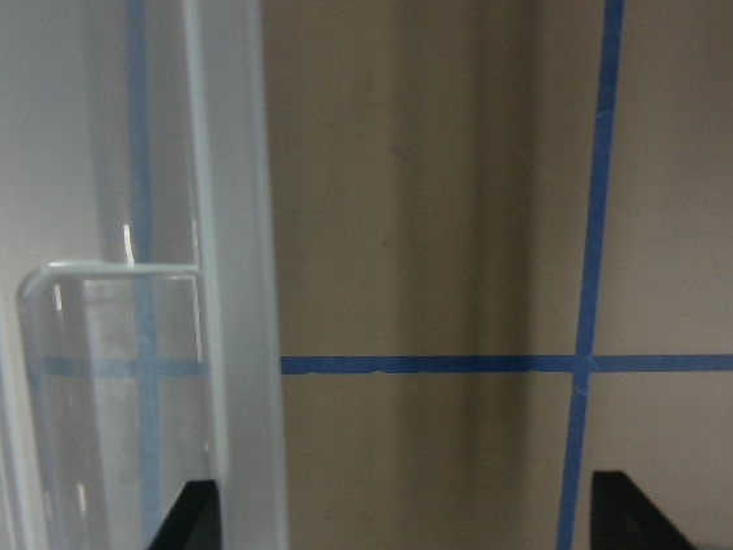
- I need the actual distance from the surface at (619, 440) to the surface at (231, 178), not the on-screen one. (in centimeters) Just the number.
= 26.4
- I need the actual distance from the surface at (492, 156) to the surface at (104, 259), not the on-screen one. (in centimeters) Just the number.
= 20.6
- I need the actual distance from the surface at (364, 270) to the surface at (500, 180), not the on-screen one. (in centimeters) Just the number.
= 8.6
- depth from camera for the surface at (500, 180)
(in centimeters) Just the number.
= 32.0
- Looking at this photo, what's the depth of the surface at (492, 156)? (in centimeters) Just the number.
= 31.7
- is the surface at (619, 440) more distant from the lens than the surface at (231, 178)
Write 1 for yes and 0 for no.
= 1
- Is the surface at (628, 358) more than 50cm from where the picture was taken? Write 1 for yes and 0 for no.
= 0
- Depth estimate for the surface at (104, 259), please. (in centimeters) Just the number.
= 30.7
